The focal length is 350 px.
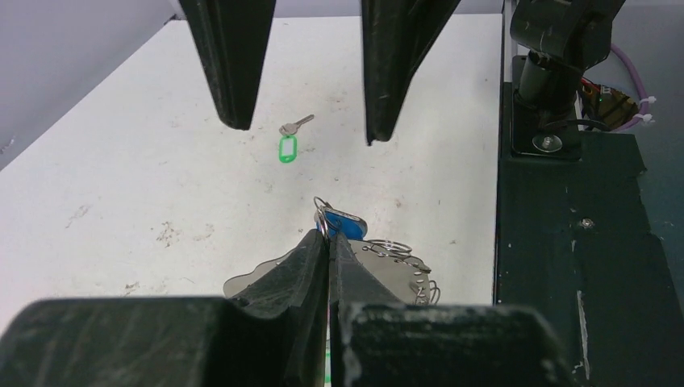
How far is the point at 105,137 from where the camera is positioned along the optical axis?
21.25 inches

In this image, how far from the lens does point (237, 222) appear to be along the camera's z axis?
396 millimetres

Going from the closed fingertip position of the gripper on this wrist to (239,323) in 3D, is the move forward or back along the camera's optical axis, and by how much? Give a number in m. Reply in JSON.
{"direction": "back", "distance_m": 0.109}

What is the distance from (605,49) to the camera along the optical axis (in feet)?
1.126

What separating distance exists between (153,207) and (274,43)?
1.259ft

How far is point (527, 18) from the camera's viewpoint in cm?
34.7

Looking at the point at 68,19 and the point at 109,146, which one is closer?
the point at 109,146

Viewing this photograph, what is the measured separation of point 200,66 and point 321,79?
248 millimetres

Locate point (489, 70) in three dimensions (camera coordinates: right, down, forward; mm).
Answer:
(216, -184, 502)

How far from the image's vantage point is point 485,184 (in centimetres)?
37.9

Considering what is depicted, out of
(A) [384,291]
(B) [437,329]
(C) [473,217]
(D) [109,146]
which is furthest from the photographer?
(D) [109,146]

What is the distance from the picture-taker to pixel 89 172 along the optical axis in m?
0.490

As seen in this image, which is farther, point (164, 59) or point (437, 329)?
point (164, 59)

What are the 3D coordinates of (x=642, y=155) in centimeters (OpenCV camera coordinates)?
(32.5, -4.6, 37.1)

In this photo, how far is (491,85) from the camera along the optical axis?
481 millimetres

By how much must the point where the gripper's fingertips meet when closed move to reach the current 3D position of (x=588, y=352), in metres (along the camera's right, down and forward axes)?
(0.196, 0.102, 0.116)

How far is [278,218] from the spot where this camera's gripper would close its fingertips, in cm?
25.0

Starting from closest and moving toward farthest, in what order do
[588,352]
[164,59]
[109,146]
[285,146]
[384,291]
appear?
[384,291], [588,352], [285,146], [109,146], [164,59]

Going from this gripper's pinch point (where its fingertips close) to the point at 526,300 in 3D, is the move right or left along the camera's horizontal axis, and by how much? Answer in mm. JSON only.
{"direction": "right", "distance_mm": 164}

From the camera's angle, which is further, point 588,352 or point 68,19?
point 68,19

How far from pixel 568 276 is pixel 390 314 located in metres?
0.340

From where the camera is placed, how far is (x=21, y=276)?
1.290ft

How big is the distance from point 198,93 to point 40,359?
24.25 inches

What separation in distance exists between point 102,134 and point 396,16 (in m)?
0.592

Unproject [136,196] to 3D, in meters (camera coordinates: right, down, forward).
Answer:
(-0.262, -0.002, 0.447)

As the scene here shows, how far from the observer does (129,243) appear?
0.401m

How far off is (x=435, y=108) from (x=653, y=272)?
288 mm
